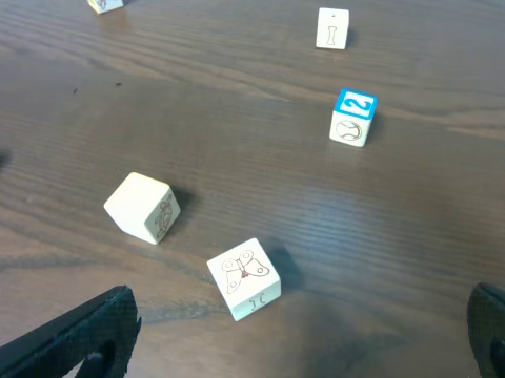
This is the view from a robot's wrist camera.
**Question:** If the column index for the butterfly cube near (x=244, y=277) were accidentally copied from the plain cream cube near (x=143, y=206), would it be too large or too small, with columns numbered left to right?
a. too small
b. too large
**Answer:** a

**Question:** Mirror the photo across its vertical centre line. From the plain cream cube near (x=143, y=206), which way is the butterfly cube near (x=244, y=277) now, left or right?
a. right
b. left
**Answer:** b

